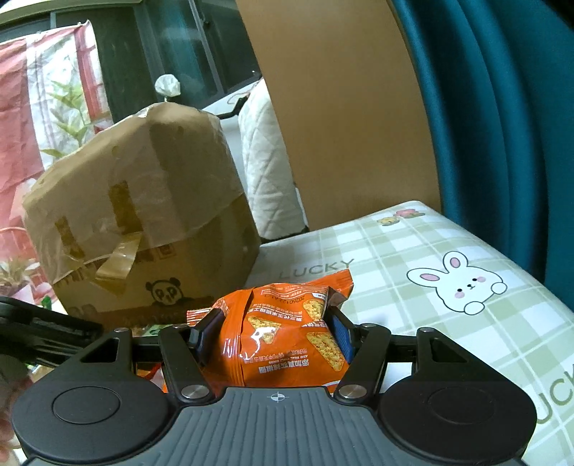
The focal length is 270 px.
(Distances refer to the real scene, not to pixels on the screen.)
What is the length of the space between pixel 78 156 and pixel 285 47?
441 millimetres

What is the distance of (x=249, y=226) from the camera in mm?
393

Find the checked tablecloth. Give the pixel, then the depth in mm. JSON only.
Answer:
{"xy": [413, 251], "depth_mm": 274}

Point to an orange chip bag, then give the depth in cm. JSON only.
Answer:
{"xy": [283, 337], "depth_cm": 10.7}

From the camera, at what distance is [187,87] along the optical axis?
1481 millimetres

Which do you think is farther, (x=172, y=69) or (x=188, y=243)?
(x=172, y=69)

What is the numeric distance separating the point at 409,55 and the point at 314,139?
257 mm

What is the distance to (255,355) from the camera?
103mm

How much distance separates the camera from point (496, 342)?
12.8 centimetres

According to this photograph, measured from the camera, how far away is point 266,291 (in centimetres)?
13.4

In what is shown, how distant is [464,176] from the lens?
34.1 cm

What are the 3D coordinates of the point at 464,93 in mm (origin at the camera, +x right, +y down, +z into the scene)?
(276, -234, 271)

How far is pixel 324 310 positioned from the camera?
0.123m

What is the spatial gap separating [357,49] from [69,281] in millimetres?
584

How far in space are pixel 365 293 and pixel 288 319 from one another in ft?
0.473

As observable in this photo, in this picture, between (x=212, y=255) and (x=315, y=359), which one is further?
(x=212, y=255)

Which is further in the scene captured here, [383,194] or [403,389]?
[383,194]

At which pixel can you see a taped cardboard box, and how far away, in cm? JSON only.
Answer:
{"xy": [144, 215], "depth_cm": 22.1}

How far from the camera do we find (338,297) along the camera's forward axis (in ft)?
0.456

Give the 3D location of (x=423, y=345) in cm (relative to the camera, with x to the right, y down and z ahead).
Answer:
(4.7, 3.1, 7.3)
